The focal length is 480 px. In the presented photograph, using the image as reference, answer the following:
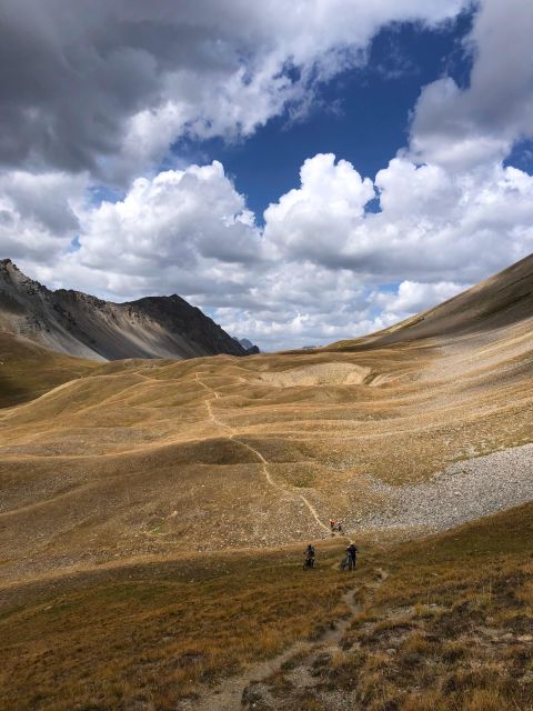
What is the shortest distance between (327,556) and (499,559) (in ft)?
49.8

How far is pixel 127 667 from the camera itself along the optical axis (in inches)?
870

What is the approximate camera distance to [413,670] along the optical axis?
645 inches

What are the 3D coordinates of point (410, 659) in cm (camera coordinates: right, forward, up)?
(514, 1730, -1086)

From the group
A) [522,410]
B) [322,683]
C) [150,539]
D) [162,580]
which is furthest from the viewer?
[522,410]

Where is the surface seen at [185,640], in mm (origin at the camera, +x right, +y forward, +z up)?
(-4071, 24453, -14403)

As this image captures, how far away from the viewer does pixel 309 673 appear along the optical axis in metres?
18.4

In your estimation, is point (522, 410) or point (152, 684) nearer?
point (152, 684)

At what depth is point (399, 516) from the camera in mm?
46812

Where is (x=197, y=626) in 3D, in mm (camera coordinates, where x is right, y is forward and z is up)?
(-3866, 26938, -15062)

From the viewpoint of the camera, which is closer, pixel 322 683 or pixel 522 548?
pixel 322 683

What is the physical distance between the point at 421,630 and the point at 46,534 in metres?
46.9

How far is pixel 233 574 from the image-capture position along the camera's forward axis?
38.1 m

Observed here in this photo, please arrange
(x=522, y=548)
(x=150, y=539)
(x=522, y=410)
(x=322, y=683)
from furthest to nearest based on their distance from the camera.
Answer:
(x=522, y=410)
(x=150, y=539)
(x=522, y=548)
(x=322, y=683)

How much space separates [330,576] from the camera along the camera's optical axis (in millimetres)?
33312

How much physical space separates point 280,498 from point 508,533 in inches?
1009

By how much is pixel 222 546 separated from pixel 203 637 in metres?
23.1

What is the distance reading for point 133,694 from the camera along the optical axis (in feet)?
60.8

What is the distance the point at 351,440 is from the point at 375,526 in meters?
23.7

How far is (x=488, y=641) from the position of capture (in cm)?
1753

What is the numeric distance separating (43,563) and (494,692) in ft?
151

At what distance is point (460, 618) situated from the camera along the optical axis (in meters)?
20.3
